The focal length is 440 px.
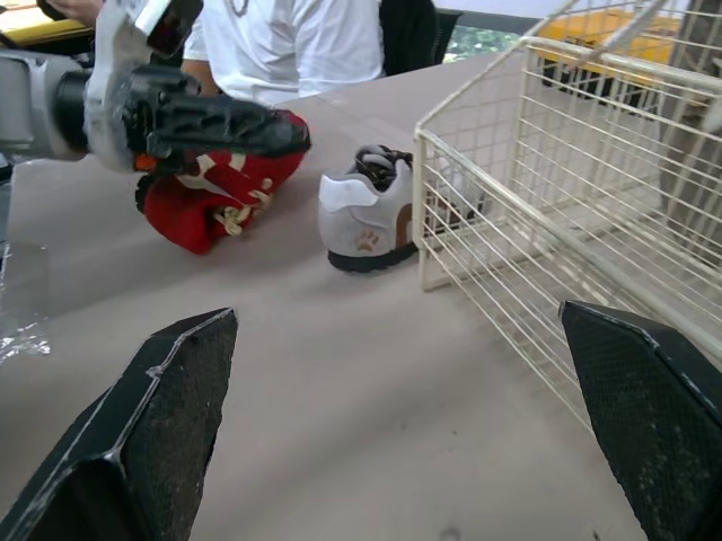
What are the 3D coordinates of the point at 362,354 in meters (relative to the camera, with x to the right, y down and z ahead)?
(0.001, 0.044, 0.239)

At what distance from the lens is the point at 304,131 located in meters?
0.26

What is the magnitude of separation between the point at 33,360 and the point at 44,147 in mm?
127

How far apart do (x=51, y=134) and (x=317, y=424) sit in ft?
0.73

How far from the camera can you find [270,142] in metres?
0.24

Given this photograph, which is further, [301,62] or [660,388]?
[301,62]

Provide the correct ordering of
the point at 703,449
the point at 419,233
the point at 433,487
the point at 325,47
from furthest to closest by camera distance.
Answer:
the point at 325,47 > the point at 419,233 > the point at 433,487 > the point at 703,449

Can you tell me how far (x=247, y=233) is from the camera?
0.34 m

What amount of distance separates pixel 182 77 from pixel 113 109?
41 millimetres

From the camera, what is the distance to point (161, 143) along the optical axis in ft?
0.79

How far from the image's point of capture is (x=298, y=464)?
0.19m

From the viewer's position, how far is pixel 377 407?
21.1cm

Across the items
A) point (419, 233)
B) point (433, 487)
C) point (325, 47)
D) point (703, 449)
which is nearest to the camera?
point (703, 449)

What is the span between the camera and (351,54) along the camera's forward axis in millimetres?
794

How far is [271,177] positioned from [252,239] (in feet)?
0.17

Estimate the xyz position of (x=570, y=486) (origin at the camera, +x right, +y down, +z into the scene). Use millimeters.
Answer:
(83, 85, 172)

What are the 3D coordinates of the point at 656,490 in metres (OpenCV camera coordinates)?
(0.047, 0.035, 0.069)

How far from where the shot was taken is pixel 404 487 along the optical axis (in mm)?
180

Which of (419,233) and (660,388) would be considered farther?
(419,233)

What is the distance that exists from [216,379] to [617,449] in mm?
78

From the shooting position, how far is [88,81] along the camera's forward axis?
0.777ft

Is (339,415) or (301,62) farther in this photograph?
(301,62)

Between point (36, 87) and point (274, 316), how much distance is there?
0.606ft
